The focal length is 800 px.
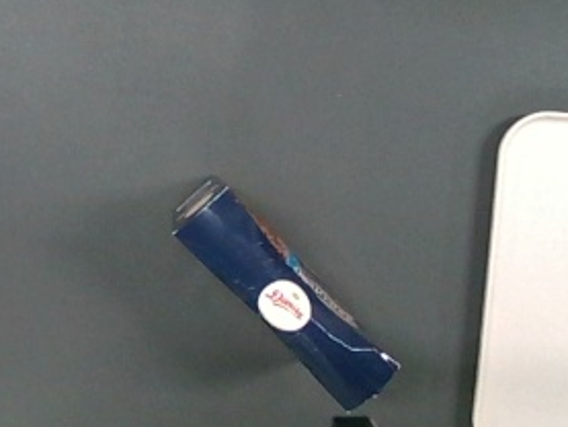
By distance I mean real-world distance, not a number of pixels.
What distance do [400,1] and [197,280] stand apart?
0.771ft

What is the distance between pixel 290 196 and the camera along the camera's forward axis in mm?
560

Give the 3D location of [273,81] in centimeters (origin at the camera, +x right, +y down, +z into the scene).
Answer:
(-0.8, -9.0, 54.3)

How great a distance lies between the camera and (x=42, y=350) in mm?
551

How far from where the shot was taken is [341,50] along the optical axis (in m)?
0.55

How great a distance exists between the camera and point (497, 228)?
569 millimetres

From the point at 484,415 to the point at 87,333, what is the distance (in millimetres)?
283

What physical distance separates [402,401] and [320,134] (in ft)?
0.67

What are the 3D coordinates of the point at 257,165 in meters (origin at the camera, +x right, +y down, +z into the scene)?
(-0.020, -0.034, 0.551)

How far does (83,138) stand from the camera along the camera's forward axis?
0.53 m

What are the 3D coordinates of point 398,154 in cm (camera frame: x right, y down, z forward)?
(7.7, -4.1, 56.8)

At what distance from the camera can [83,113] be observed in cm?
52.5

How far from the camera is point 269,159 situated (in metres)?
0.55

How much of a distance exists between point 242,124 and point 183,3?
91 millimetres

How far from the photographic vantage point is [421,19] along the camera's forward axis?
55.1cm

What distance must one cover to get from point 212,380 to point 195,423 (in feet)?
0.11

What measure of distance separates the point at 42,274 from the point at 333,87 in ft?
0.78

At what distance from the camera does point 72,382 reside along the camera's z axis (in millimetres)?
560
